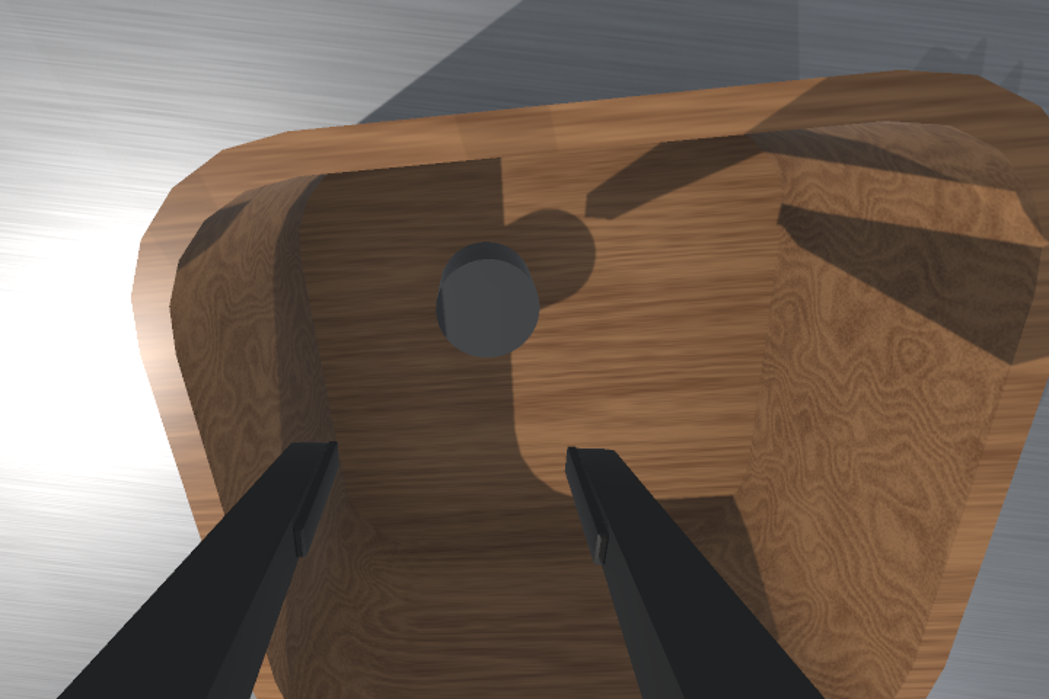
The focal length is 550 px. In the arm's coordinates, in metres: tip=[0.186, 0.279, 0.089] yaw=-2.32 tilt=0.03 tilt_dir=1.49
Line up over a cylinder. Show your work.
Cylinder: pixel (487, 300)
Going straight down, the gripper lands at: (458, 345)
Offset right in the picture ≈ 0.008 m
Offset up in the picture ≈ 0.014 m
Picture right, in the arm's axes = (cos(yaw), sin(yaw)) = (cos(-2.32), sin(-2.32)) = (-0.681, -0.732)
Picture up, in the arm's axes = (-sin(yaw), cos(yaw)) = (0.732, -0.681)
Move = offset right × picture right + offset up × picture up = 0.008 × (-0.681, -0.732) + 0.014 × (0.732, -0.681) = (0.005, -0.015) m
Goal = tip + move = (0.186, 0.279) + (0.005, -0.015) = (0.191, 0.264) m
Distance to move = √(0.005² + (-0.015)²) = 0.016 m
Lined up already (within 0.02 m)? 0.016 < 0.02, so yes
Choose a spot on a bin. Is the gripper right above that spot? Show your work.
Bin: pixel (670, 335)
Going straight down, the gripper lands at: (458, 345)
Offset right in the picture ≈ 0.069 m
Offset up in the picture ≈ -0.004 m
Picture right, in the arm's axes = (cos(yaw), sin(yaw)) = (cos(-2.32), sin(-2.32)) = (-0.681, -0.732)
Picture up, in the arm's axes = (-sin(yaw), cos(yaw)) = (0.732, -0.681)
Move = offset right × picture right + offset up × picture up = 0.069 × (-0.681, -0.732) + (-0.004) × (0.732, -0.681) = (-0.050, -0.048) m
Goal = tip + move = (0.186, 0.279) + (-0.050, -0.048) = (0.136, 0.231) m
Distance to move = √((-0.050)² + (-0.048)²) = 0.069 m
Lined up (within 0.02 m)? 0.069 ≥ 0.02, so no
